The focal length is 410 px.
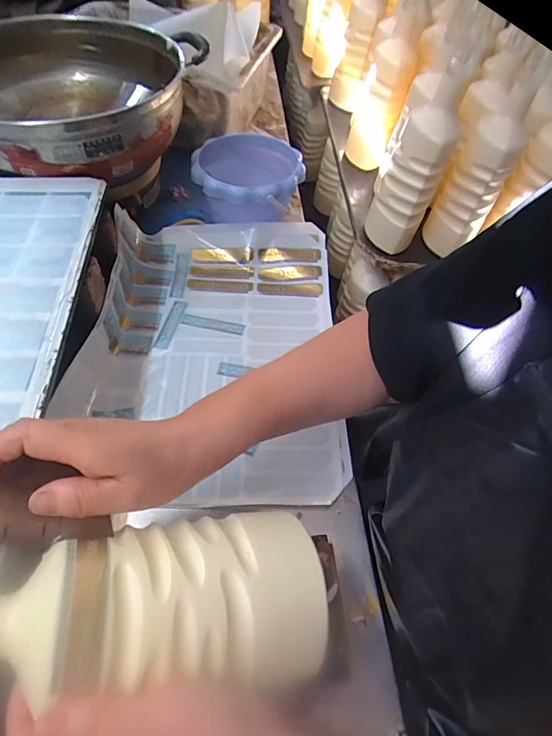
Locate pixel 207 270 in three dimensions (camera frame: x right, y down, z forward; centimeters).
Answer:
(-10.2, -14.5, 61.2)

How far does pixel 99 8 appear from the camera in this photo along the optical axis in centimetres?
85.9

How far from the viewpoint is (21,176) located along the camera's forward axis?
0.491 meters

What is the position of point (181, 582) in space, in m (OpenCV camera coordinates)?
(-0.056, 0.129, 0.248)

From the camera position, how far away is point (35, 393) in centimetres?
33.4

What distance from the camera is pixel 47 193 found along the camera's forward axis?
478mm

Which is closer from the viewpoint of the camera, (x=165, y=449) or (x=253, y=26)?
(x=165, y=449)

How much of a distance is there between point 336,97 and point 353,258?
402 millimetres

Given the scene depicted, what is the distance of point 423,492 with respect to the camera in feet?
0.940

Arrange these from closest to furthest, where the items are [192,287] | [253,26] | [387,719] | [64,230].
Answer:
[387,719] → [64,230] → [192,287] → [253,26]

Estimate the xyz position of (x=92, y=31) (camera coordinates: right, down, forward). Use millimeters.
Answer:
(-274, -502, 618)

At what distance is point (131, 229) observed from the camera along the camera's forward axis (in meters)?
0.607

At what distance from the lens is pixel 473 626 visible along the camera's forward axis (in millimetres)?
251

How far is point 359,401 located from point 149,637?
0.241m

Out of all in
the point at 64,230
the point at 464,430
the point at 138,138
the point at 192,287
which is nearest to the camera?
the point at 464,430

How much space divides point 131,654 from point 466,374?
259 millimetres

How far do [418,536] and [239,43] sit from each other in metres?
0.724

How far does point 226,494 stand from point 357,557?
0.143 m

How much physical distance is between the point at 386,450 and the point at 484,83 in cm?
55.3

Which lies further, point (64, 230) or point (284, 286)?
point (284, 286)

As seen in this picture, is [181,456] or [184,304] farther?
[184,304]

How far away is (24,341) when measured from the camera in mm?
363

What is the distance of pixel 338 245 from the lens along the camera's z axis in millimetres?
932
